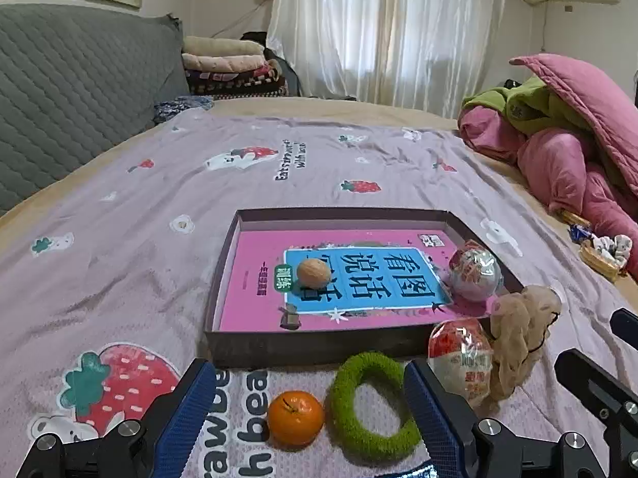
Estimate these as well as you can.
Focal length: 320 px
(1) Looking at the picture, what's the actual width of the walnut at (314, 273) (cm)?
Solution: 3.3 cm
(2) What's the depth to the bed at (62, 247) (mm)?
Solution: Roughly 346 mm from the viewpoint.
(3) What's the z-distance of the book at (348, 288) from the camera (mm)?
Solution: The camera is 317 mm from the book at (348, 288).
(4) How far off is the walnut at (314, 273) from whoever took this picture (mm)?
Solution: The walnut at (314, 273) sits about 297 mm away.
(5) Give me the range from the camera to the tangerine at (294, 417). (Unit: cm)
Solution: The depth is 18.8 cm.
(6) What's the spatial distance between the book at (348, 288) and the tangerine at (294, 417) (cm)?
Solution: That's roughly 15.9 cm.
